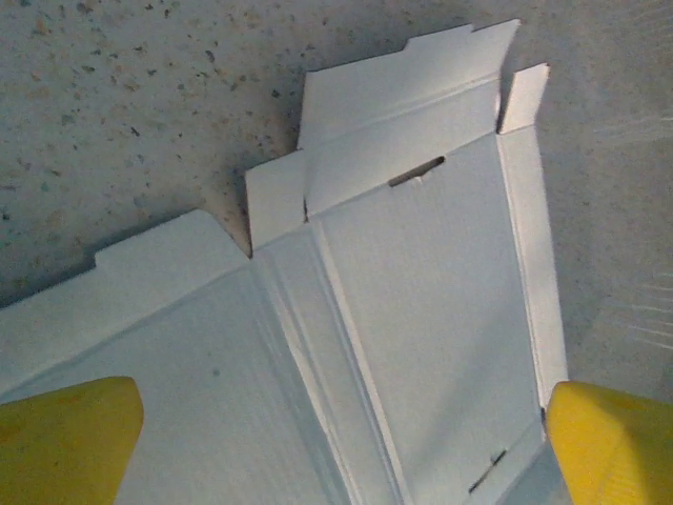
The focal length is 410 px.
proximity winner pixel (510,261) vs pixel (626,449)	Pixel (626,449).
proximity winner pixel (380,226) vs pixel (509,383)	Pixel (380,226).
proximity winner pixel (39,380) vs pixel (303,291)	Pixel (39,380).
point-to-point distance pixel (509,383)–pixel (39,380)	10.1 inches.
